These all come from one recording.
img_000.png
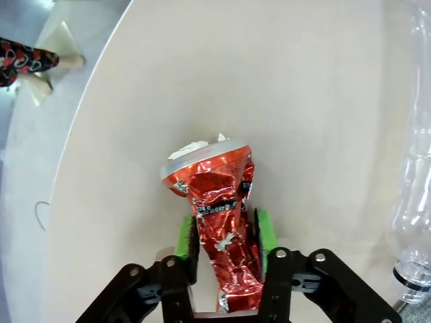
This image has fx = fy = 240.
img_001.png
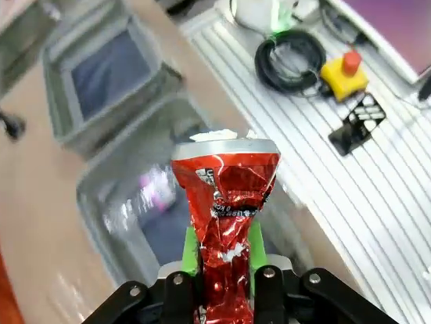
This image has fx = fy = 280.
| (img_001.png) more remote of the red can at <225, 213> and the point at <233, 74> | the point at <233, 74> |
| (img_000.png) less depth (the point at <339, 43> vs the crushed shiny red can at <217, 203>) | the crushed shiny red can at <217, 203> |
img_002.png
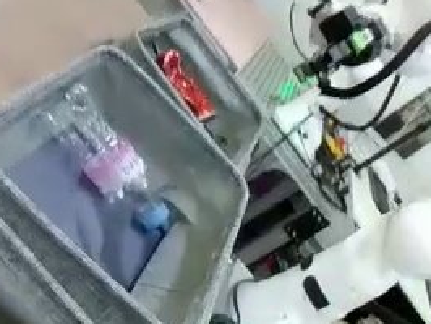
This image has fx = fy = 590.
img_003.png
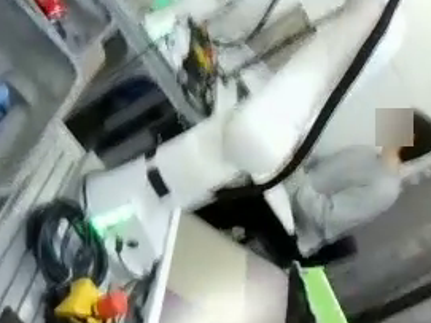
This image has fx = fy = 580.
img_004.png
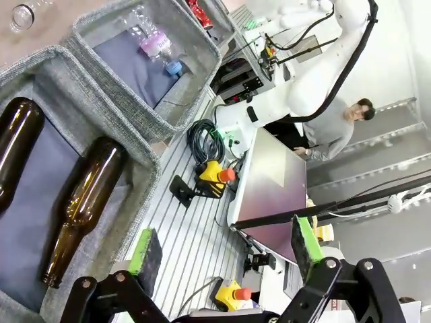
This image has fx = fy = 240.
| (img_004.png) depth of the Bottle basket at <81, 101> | 26 centimeters |
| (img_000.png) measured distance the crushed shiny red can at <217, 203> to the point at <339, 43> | 13 centimeters |
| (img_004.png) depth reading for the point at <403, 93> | 265 centimeters |
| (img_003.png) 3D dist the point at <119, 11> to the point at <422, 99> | 228 centimeters |
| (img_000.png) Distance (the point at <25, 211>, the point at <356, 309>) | 177 centimeters |
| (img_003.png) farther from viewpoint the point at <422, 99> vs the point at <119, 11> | the point at <422, 99> |
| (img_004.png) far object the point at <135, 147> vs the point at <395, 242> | the point at <395, 242> |
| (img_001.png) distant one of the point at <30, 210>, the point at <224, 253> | the point at <30, 210> |
